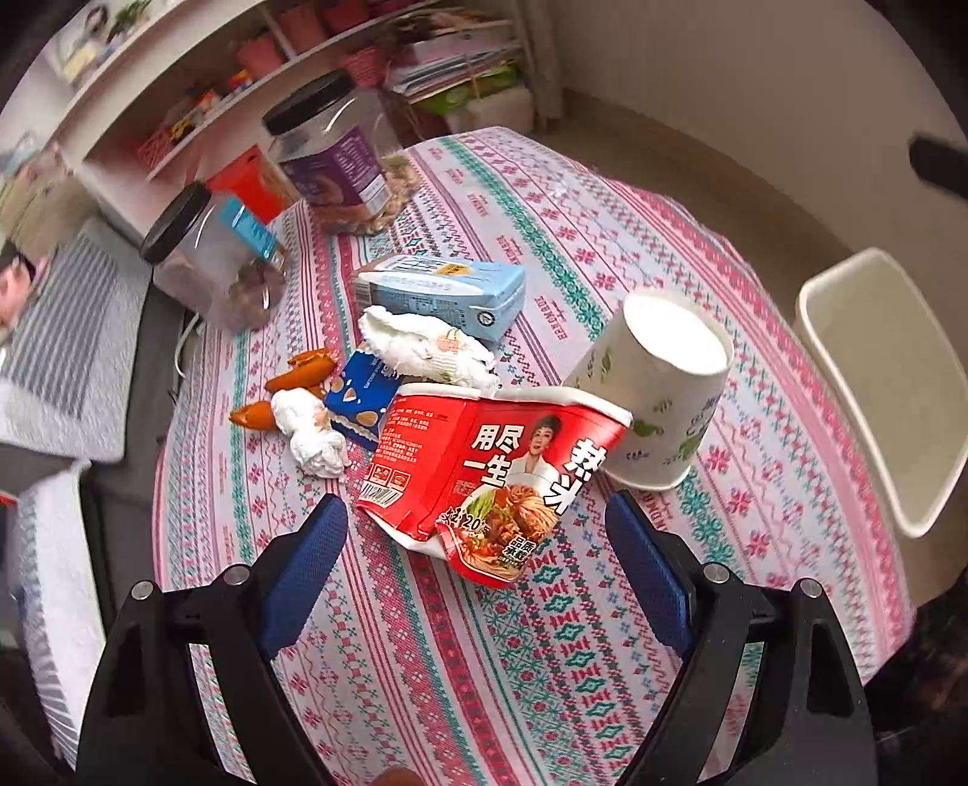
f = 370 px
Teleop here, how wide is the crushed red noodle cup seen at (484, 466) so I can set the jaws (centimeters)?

The crushed red noodle cup seen at (484, 466): about 8 centimeters.

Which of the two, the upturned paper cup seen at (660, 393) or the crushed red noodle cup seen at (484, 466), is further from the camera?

The crushed red noodle cup is farther.

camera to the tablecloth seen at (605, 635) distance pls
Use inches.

It's roughly 6 inches from the lens.

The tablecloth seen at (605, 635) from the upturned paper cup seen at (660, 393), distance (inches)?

Best guess: 5 inches.

